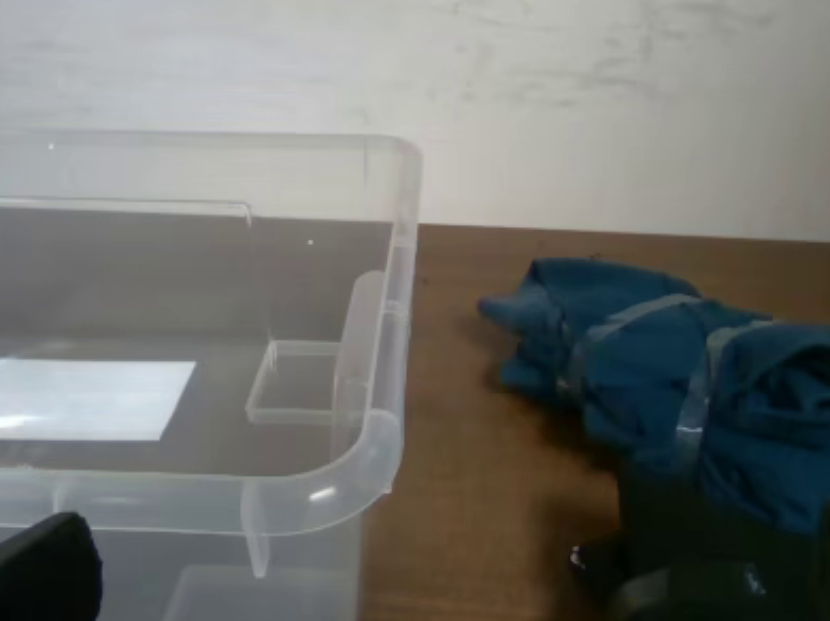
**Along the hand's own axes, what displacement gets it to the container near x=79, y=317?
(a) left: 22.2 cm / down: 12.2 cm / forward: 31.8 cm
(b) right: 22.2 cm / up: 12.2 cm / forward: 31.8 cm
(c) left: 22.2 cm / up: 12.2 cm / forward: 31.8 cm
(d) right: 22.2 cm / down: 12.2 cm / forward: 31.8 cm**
(a) left: 22.2 cm / down: 12.2 cm / forward: 31.8 cm

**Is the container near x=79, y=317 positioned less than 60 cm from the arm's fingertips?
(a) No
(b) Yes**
(b) Yes

